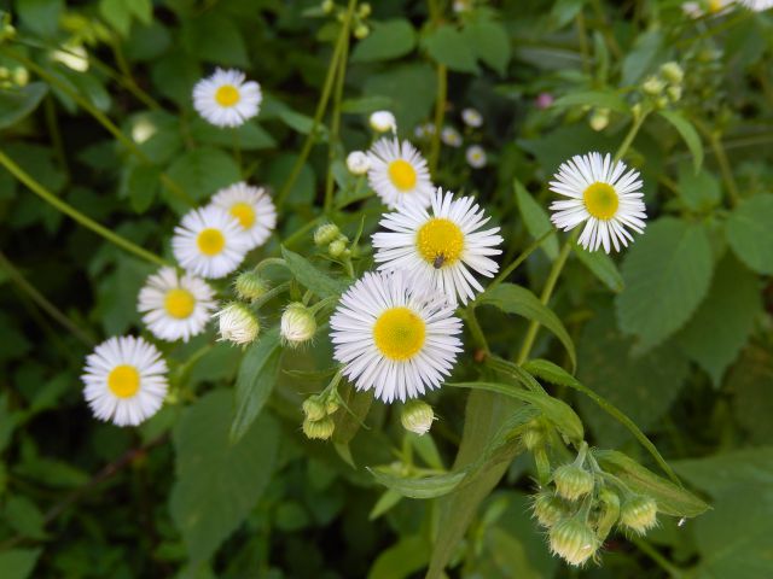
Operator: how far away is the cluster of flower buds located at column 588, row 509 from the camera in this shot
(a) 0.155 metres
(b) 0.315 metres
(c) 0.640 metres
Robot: a
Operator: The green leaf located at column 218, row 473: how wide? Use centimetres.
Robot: 2.0 centimetres
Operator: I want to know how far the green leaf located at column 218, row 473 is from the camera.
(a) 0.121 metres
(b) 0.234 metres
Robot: b
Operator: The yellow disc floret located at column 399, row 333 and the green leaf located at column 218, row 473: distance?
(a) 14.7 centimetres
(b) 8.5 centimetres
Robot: b
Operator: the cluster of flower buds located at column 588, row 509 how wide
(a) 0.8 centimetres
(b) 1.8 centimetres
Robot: b
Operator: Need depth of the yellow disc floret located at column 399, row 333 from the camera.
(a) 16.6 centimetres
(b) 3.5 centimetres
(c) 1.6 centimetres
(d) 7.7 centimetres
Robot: a
